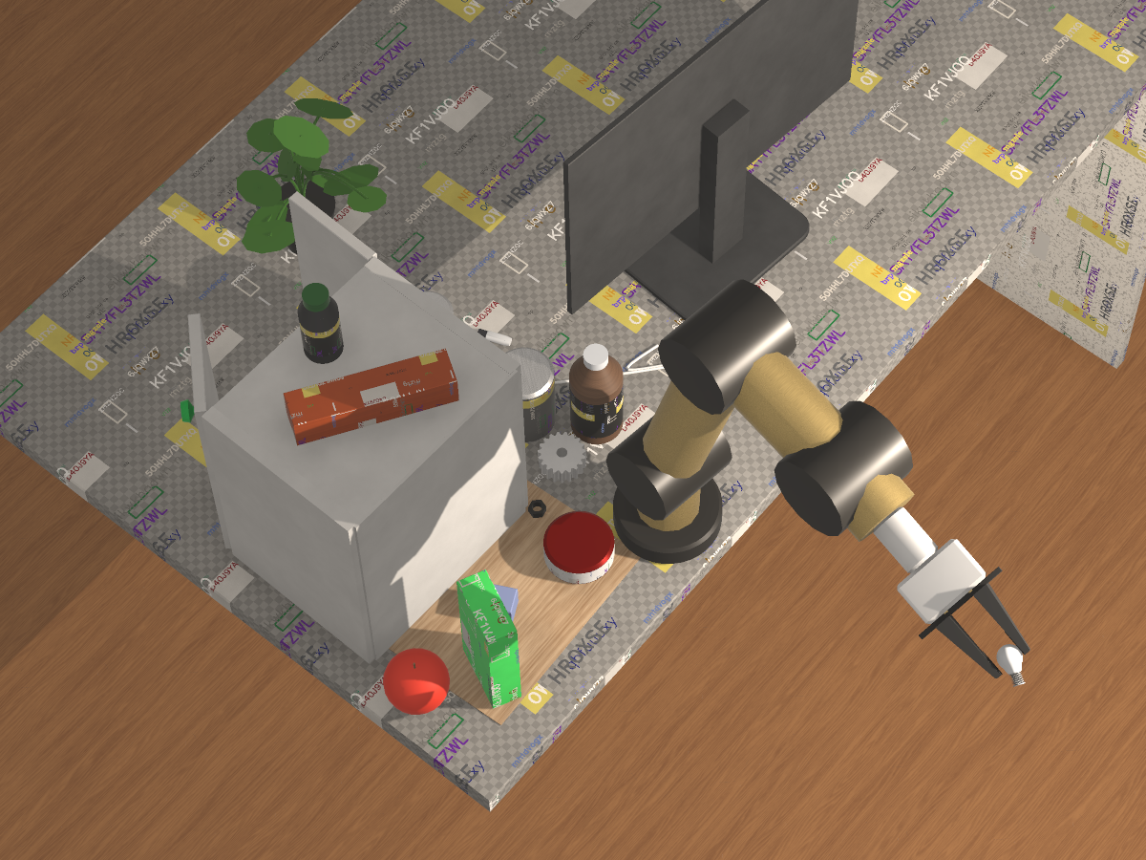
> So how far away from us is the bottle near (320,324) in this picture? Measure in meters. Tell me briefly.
Somewhere near 3.40 metres.
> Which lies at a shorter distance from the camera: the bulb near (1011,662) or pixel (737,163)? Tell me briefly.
The nearer one is the bulb near (1011,662).
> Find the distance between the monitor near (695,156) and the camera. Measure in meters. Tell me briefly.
Roughly 3.72 metres from the viewpoint.
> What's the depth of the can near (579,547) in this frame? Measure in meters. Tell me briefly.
It's roughly 3.66 metres from the lens.
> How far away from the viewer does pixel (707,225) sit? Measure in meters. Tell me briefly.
3.84 metres from the camera.
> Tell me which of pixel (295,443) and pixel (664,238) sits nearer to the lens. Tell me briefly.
Should be pixel (295,443).
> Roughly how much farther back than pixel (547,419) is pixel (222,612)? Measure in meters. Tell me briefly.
Pixel (222,612) sits 0.88 metres further back.
